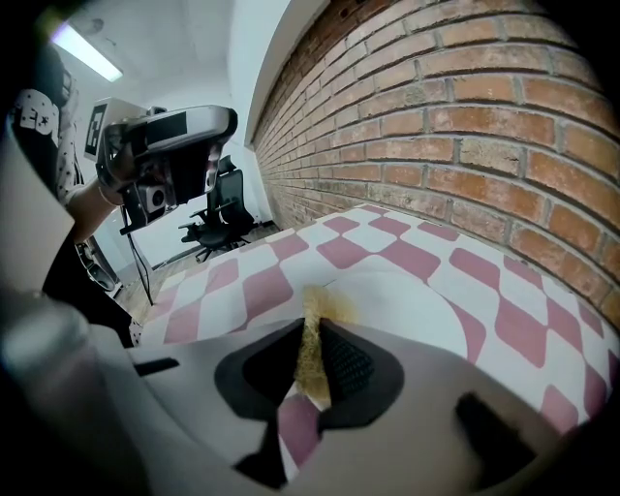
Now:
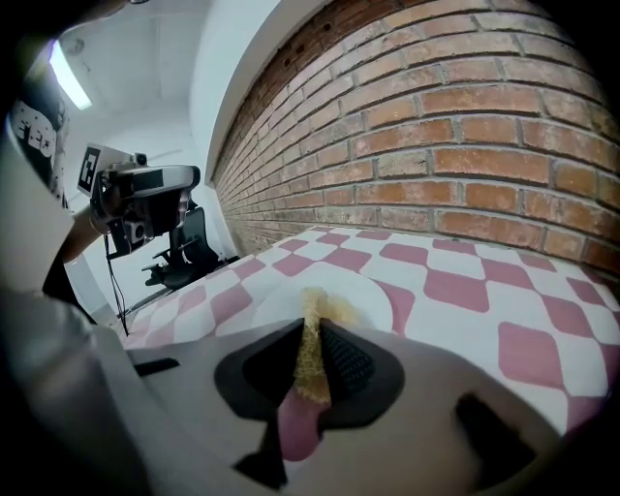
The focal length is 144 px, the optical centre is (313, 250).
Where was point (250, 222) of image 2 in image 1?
[289, 188]
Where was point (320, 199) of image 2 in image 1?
[377, 173]
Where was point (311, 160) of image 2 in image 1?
[372, 125]
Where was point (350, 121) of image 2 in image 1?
[429, 86]
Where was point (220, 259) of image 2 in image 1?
[255, 222]
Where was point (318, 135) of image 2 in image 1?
[384, 96]
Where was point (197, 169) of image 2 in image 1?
[233, 112]
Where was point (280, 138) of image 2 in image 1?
[334, 96]
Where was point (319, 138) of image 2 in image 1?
[385, 100]
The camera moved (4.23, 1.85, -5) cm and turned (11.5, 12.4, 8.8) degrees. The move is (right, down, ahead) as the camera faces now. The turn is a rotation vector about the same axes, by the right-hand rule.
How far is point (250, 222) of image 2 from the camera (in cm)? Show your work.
Same point in image 1: (289, 188)
Lens distortion: small
With the camera's turn undone = (289, 188) rotated by (-11.5, -12.4, -8.8) degrees = (251, 224)
Shift in y = 224 − 222 = 2 px, too small to triangulate
Estimated depth ≈ 116.6 cm
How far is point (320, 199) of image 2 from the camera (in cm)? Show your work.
Same point in image 1: (377, 173)
Lens distortion: too large to triangulate
Estimated depth ≈ 48.1 cm
